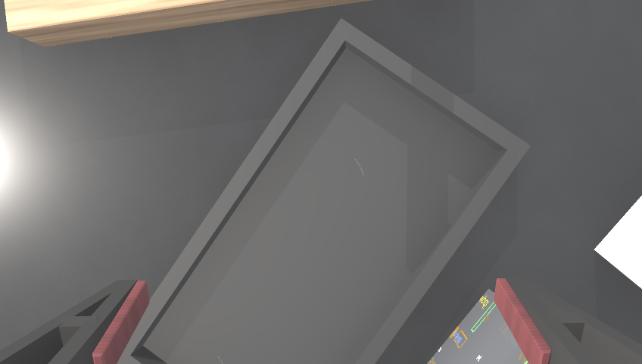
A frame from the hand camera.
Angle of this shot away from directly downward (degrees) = 4
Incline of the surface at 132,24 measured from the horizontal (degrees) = 90
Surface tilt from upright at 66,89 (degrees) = 90
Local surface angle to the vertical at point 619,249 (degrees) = 0
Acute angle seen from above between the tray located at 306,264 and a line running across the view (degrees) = 55
